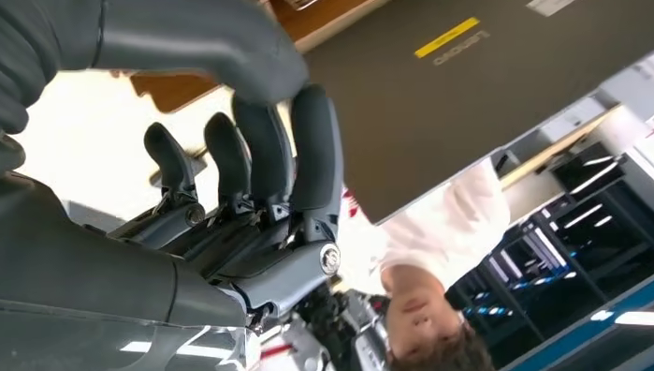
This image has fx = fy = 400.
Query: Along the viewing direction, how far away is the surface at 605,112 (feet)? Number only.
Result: 7.9
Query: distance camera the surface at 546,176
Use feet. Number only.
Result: 9.0
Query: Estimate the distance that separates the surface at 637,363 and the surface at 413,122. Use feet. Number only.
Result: 13.2
